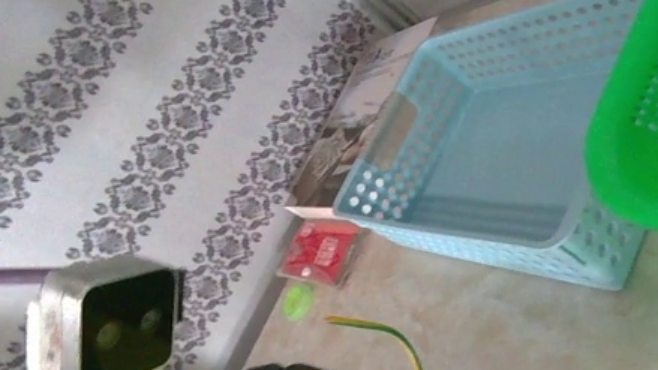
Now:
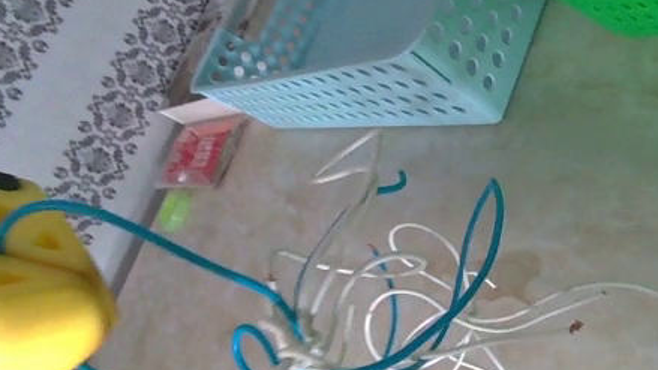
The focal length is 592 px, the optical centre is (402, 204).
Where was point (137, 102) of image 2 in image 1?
[265, 196]
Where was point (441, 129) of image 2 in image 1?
[564, 284]
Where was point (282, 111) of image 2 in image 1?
[415, 242]
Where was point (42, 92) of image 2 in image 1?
[191, 187]
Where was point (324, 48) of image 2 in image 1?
[447, 177]
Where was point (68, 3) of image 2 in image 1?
[218, 112]
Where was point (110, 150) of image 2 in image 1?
[239, 238]
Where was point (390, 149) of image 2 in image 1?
[514, 290]
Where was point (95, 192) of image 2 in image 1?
[224, 275]
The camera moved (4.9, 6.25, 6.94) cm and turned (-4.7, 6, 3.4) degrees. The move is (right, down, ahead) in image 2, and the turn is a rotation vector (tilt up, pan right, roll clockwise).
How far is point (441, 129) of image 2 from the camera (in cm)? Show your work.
Match in image 1: (564, 284)
Lens distortion: small
Corrected for the turn = (564, 284) rotated by (4.7, -6, -3.4) degrees = (501, 226)
Shift in y = 226 - 129 = 97 px
Pixels from centre = 226 - 204 = 22 px
Depth = (focal length × move down - pixels from centre × move ahead) / shift = (592 × 6.25 - 22 × 6.94) / 97 = (3700 - 152.68) / 97 = 3547.32 / 97 = 36.6 cm
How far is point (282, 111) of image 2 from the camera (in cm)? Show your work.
Match in image 1: (415, 242)
Lens distortion: small
Corrected for the turn = (415, 242) rotated by (4.7, -6, -3.4) degrees = (354, 194)
Shift in y = 194 - 111 = 83 px
Pixels from centre = 194 - 204 = -10 px
Depth = (focal length × move down - pixels from centre × move ahead) / shift = (592 × 6.25 - (-10) × 6.94) / 83 = (3700 - (-69.4)) / 83 = 3769.4 / 83 = 45.4 cm
